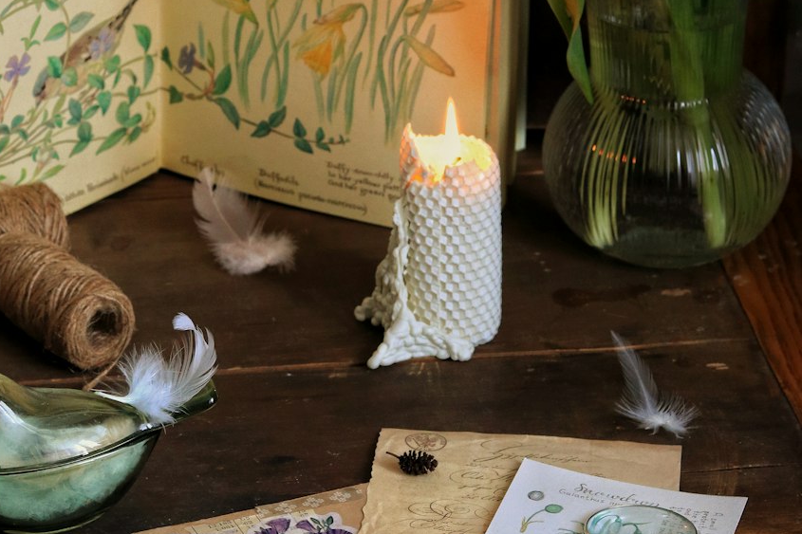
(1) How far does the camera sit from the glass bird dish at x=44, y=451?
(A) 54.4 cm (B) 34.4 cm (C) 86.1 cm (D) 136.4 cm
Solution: C
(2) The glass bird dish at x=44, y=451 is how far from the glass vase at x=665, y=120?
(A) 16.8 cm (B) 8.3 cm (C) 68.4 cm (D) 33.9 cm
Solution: D
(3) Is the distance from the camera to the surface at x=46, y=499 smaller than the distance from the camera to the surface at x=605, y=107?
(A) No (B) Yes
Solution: B
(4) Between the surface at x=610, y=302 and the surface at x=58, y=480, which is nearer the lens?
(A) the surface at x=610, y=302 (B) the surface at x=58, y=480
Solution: B
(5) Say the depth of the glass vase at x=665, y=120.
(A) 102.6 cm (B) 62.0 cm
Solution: A
